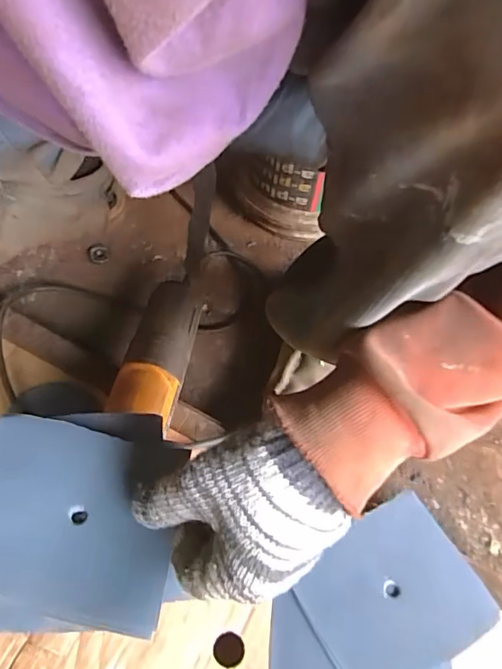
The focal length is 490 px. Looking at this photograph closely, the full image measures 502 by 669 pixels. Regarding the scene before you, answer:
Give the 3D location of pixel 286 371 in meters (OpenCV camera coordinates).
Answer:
(0.031, 0.036, 0.460)

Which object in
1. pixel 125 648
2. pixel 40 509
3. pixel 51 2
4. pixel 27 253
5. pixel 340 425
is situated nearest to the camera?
pixel 51 2

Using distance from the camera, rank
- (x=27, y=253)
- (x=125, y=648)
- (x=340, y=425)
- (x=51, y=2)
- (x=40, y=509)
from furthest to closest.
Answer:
(x=27, y=253)
(x=125, y=648)
(x=40, y=509)
(x=340, y=425)
(x=51, y=2)

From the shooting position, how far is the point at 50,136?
23.9cm

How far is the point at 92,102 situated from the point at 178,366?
0.308 metres

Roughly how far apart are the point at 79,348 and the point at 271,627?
322mm

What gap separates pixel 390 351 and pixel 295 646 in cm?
27.0

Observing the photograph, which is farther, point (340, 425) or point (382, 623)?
point (382, 623)

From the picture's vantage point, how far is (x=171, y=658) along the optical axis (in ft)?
1.207

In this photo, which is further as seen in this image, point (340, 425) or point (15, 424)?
point (15, 424)

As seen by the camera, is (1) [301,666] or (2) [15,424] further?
(1) [301,666]

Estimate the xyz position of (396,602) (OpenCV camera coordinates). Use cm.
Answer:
(11.4, 21.6, 39.5)

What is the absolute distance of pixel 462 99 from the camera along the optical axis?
138 mm

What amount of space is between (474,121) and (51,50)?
120 mm

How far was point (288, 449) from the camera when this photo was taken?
10.14 inches

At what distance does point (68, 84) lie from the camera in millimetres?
149

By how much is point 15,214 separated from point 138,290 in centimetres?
15.7

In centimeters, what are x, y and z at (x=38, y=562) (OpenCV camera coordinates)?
(-13.7, 14.7, 29.4)

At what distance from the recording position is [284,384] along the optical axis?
46.3cm

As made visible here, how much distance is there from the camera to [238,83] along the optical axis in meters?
0.182

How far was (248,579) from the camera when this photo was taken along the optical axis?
25.3 cm

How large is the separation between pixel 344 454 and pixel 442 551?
243mm

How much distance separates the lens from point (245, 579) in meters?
0.253
